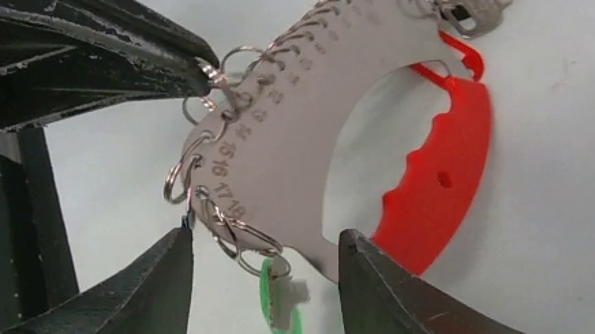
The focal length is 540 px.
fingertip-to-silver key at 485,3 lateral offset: right 99 mm
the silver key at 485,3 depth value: 238 mm
